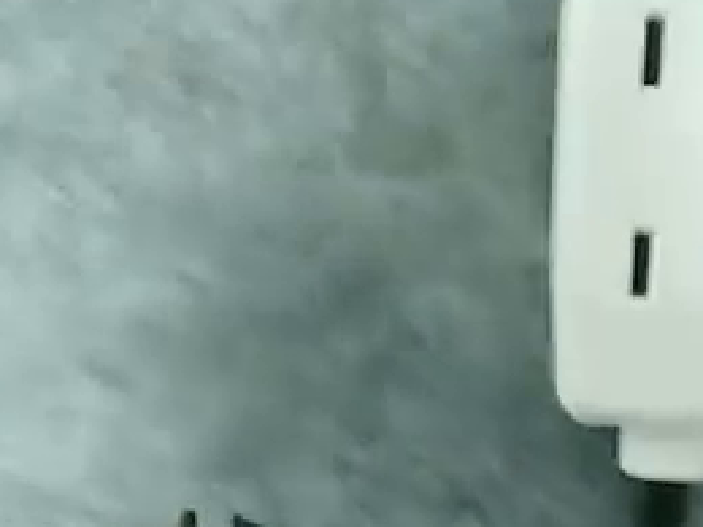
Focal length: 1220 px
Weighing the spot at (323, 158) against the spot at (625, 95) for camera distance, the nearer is the spot at (625, 95).
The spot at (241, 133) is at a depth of 15.2 cm.
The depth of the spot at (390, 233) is 15.0 cm.
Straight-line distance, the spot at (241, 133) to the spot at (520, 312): 4.1 cm.
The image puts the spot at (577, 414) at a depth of 13.3 cm.
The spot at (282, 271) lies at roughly 15.1 cm from the camera.
